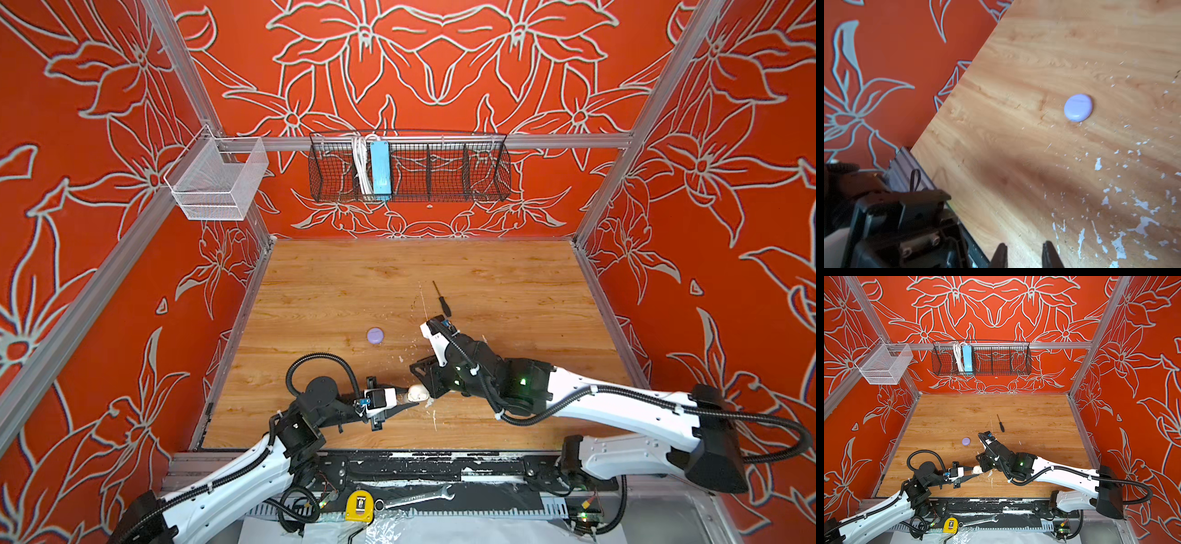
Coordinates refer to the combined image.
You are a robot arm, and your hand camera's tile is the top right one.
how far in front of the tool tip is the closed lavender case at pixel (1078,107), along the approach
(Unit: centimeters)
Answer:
24.7cm
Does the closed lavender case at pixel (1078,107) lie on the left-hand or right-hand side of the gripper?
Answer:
Right
